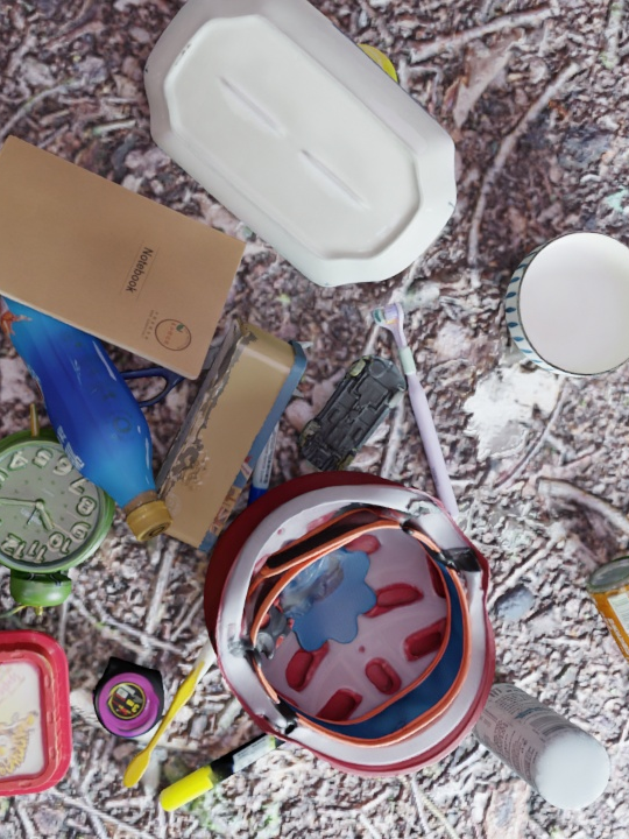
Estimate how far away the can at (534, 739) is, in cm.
83.7
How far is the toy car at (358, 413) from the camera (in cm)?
87.1
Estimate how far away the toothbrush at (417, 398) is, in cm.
88.6
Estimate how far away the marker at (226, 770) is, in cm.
87.3
